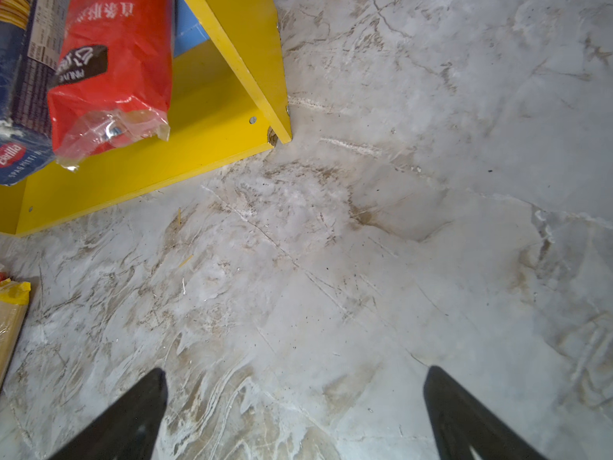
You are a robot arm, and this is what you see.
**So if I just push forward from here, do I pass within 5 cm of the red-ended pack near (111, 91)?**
No

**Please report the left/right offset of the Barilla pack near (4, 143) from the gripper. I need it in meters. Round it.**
Left: 0.19 m

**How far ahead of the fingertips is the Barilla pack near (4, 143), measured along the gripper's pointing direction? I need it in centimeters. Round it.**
12 cm

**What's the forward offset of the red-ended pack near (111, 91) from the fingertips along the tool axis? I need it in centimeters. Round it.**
10 cm

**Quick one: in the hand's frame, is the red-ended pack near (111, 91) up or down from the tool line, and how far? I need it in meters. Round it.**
Up: 0.09 m

